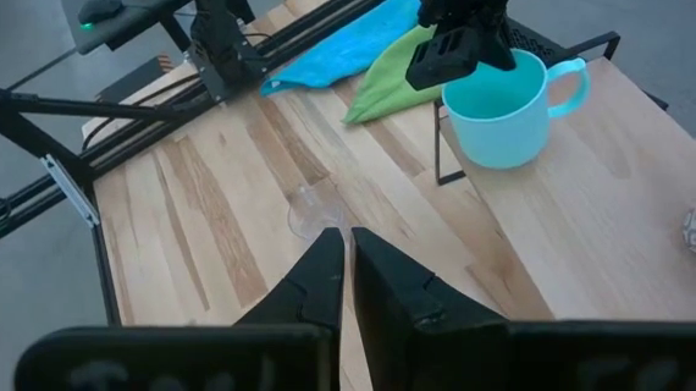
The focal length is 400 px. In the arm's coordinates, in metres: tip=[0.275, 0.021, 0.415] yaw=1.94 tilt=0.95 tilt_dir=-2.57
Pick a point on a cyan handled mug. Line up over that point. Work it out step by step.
Cyan handled mug: pixel (480, 95)
Going straight down, the gripper lands at: (415, 380)
Offset right in the image: about 0.106 m
Offset up in the image: about 0.235 m
Image right, in the arm's axes = (cos(yaw), sin(yaw)) = (cos(1.94), sin(1.94)) = (-0.361, 0.933)
Image up, in the arm's axes = (-sin(yaw), cos(yaw)) = (-0.933, -0.361)
Move = offset right * image right + offset up * image up = 0.106 * (-0.361, 0.933) + 0.235 * (-0.933, -0.361) = (-0.258, 0.014) m
New position = tip + move = (0.275, 0.021) + (-0.258, 0.014) = (0.017, 0.035) m
Length of the move = sqrt((-0.258)^2 + 0.014^2) = 0.258 m
Lined up before the move (within 0.02 m)? 0.258 >= 0.02, so no
